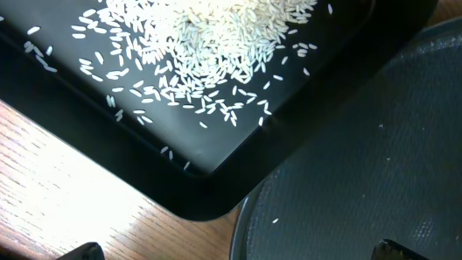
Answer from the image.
The black tray at pixel column 358, row 36 — how much sideways and how much up or down to line up, in mm? No need to be exact. -> right 76 mm, then up 61 mm
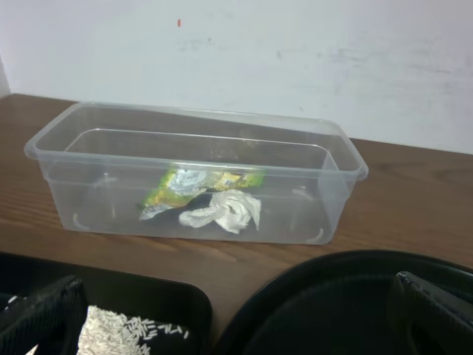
The black tray at pixel column 171, row 302 — how much sideways and how much up or down to line up, in mm? No need to be exact. -> left 52 mm, then down 126 mm
